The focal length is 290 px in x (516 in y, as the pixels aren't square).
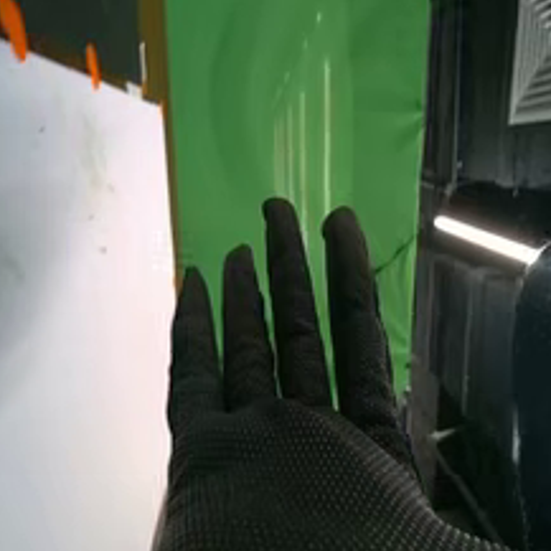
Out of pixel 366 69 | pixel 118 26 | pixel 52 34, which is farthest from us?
pixel 366 69

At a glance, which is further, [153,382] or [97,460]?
[153,382]

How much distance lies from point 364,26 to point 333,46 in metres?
0.148

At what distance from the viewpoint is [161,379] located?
408 mm

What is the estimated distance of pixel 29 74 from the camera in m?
0.194

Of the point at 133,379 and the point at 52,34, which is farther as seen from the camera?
the point at 133,379

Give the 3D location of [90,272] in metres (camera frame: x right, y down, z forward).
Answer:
(-0.165, -0.001, 0.254)

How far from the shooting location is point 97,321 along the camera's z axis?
0.264 metres

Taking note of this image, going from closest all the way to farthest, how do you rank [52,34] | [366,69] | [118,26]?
[52,34], [118,26], [366,69]

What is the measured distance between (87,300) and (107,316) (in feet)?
0.103

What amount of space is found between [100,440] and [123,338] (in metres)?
0.065

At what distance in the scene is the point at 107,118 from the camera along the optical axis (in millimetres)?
290

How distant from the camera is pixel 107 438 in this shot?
27.6 cm

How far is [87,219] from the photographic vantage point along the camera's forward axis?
253mm

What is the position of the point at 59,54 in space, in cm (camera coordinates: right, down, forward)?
(-16.9, -9.7, 22.2)

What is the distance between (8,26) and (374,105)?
122.8cm

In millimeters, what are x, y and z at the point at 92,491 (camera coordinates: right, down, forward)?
(-160, 106, 251)

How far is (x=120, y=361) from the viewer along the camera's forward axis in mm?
301

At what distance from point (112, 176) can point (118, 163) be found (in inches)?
0.59

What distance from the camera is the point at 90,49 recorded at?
0.261 metres

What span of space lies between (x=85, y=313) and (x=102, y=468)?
8.5 cm

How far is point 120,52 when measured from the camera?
32.0 cm
